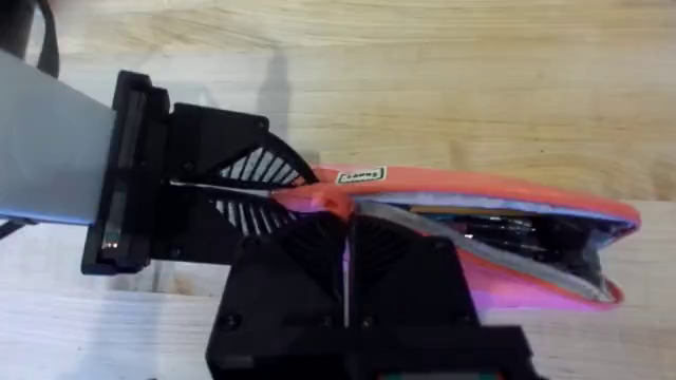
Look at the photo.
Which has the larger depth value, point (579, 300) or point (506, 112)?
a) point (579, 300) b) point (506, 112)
b)
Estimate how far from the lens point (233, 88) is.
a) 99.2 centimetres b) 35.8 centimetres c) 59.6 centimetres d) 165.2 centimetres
b)
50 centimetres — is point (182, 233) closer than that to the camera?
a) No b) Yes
b)
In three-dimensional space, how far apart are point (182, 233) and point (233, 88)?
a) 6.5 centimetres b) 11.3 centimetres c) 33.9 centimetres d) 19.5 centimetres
d)
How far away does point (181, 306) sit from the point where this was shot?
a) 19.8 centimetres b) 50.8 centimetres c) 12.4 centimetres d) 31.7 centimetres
d)
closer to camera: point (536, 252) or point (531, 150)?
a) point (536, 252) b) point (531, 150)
a)
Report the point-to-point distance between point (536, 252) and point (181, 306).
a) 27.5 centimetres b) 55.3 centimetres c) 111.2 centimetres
a)
